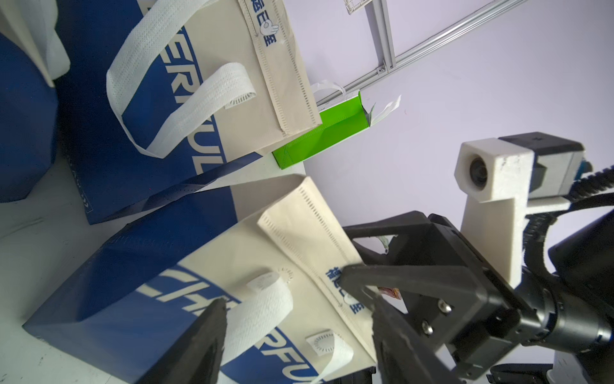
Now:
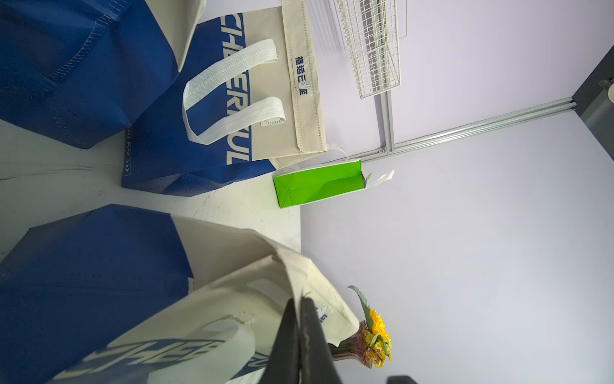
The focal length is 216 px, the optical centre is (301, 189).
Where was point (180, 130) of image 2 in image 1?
[126, 141]
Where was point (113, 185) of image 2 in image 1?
[79, 227]
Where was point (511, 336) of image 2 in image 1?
hidden
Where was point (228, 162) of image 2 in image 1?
[199, 172]
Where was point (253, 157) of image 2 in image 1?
[228, 158]
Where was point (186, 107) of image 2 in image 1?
[120, 108]
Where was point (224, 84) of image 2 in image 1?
[159, 59]
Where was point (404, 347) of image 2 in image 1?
hidden
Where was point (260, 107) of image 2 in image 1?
[214, 86]
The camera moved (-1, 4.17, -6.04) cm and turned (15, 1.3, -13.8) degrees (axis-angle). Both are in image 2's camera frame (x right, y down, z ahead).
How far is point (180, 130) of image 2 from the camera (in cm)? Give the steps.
Match in image 1: (126, 141)
Lens distortion: small
Without the rotation = (126, 141) rotated by (-15, -1.3, 13.8) degrees = (136, 158)
Shift in x = 136 - 180 = -44 px
Pixels from centre = 136 - 301 = -165 px
Depth = (focal length * move right - pixels from centre * move ahead) / shift = (216 * (-1) - (-165) * (-6.04)) / (-44) = (-216 - 996.6) / (-44) = -1212.6 / (-44) = 27.6 cm
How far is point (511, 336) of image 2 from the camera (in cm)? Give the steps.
Match in image 1: hidden, so can't triangulate
Depth ≈ 56.8 cm
